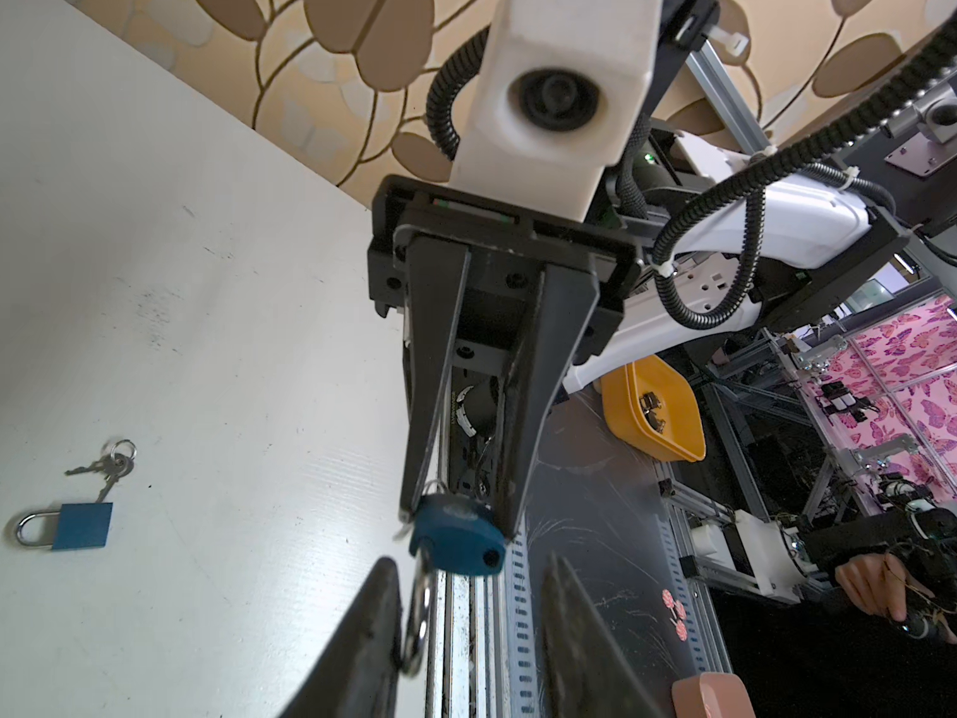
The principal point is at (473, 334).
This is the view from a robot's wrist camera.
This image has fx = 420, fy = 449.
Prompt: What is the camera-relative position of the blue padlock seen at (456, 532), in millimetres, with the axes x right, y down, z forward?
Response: (-5, 46, 107)

